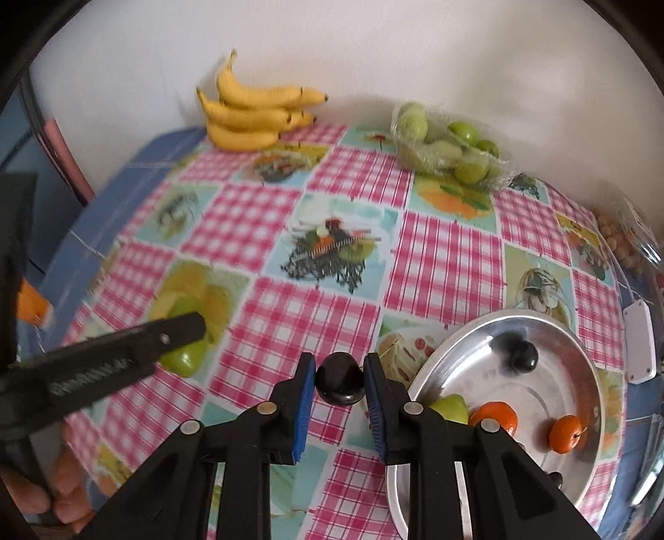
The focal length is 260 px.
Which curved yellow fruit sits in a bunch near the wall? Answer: Bananas
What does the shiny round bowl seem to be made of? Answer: Metal
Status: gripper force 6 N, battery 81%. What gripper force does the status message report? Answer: The reported gripper force is 6 N.
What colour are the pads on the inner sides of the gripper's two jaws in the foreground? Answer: The pads are blue.
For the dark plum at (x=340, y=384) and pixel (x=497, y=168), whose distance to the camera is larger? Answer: pixel (x=497, y=168)
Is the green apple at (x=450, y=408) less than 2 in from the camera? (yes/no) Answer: No
